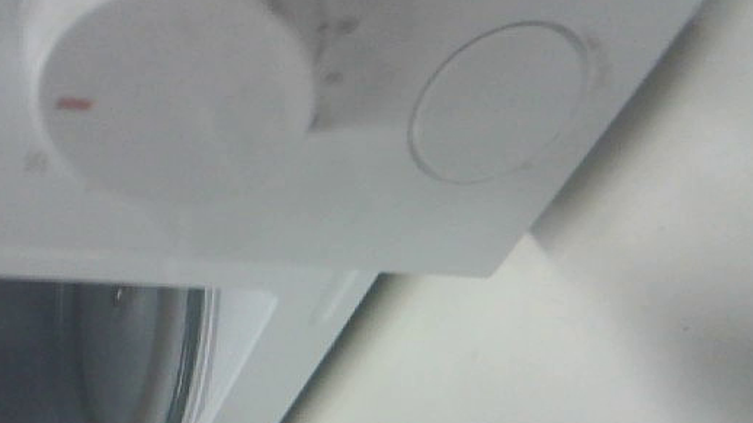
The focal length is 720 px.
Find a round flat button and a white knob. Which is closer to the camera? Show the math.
Round flat button: at (497, 101), depth ≈ 13.1 cm
White knob: at (170, 76), depth ≈ 9.1 cm
Comparison: 9.1 < 13.1
Answer: white knob
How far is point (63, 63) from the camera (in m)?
0.087
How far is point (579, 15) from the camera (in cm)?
12.3
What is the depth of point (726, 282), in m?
0.143
